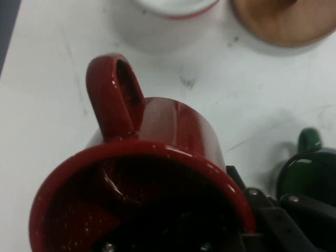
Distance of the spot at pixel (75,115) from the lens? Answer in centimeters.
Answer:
about 44.2 cm
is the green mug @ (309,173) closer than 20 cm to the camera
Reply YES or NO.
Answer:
NO
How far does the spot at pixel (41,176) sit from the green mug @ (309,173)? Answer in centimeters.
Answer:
about 34.5 cm
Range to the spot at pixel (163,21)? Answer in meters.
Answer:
about 0.450 m
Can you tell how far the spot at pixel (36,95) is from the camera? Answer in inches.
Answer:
about 17.8 in
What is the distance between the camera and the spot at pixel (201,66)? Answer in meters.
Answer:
about 0.433 m
